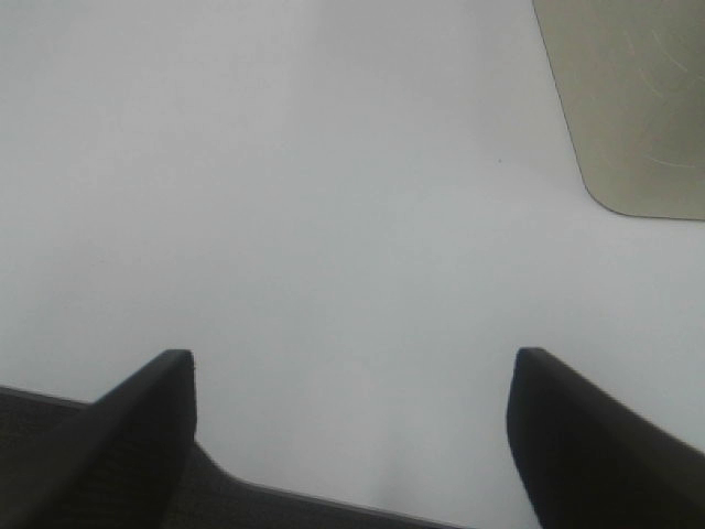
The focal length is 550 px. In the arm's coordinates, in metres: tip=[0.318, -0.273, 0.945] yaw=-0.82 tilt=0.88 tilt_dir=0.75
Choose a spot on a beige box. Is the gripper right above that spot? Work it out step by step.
Beige box: at (633, 99)
Spot straight below the gripper: (343, 492)
Error right in the picture ≈ 0.196 m
Error up in the picture ≈ 0.240 m
Picture right, in the arm's axes = (cos(yaw), sin(yaw)) = (cos(-0.82), sin(-0.82)) = (0.682, -0.731)
Picture up, in the arm's axes = (-sin(yaw), cos(yaw)) = (0.731, 0.682)
Move = error right × picture right + error up × picture up = 0.196 × (0.682, -0.731) + 0.240 × (0.731, 0.682) = (0.309, 0.020) m
Goal = tip + move = (0.318, -0.273) + (0.309, 0.020) = (0.627, -0.253) m
Length of the move = √(0.309² + 0.020²) = 0.310 m
Lined up (within 0.02 m)? 0.310 ≥ 0.02, so no
